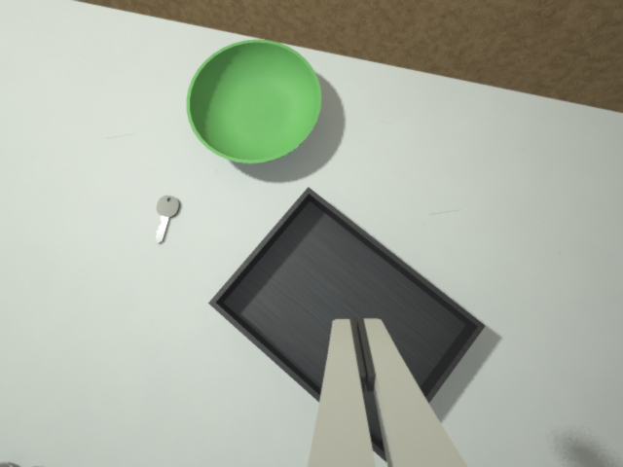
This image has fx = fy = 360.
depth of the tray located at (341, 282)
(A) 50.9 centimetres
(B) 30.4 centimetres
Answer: B
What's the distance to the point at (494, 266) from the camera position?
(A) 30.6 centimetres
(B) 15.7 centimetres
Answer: A
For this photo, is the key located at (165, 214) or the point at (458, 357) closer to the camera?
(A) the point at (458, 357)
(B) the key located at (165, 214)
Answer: A
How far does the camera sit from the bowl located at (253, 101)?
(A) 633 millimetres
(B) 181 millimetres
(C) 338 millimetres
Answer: C
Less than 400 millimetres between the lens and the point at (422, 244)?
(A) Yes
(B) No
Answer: A
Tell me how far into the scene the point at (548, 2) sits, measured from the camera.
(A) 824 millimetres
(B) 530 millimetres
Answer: B
